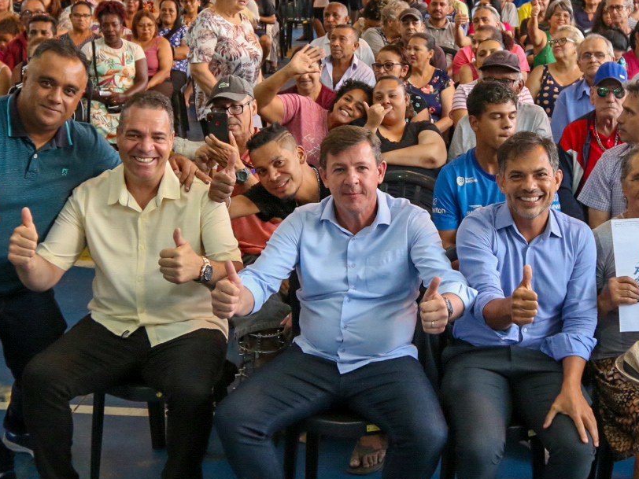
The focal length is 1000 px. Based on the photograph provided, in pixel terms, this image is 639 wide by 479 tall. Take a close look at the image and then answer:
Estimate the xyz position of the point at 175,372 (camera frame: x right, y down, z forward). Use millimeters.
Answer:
(-454, 423, 3278)

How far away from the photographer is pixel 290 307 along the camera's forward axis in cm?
379

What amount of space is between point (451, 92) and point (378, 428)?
2.62m

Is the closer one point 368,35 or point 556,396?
point 556,396

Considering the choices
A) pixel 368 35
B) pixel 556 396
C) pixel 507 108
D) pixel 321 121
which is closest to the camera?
pixel 556 396

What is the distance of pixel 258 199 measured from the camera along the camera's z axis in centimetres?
391

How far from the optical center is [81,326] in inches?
138

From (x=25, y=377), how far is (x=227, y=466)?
35.2 inches

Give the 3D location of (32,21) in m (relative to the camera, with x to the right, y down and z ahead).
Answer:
(-1.94, -1.50, 7.07)

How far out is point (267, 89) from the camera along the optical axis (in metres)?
5.25

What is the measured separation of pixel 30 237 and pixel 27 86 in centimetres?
55

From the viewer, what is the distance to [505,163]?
10.4ft

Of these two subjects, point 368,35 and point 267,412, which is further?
point 368,35

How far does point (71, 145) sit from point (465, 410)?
1614 millimetres

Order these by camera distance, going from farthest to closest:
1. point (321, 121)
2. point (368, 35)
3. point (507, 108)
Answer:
point (368, 35) → point (321, 121) → point (507, 108)

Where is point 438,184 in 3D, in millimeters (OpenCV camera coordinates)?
(468, -216, 3874)

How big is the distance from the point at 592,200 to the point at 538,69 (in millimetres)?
2133

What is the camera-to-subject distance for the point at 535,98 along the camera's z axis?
5802 millimetres

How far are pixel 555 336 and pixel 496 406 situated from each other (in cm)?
32

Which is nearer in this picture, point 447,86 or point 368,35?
point 447,86

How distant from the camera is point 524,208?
10.3 ft

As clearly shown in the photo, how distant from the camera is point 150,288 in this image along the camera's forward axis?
11.2 ft

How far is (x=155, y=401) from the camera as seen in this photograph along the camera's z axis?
11.2 feet
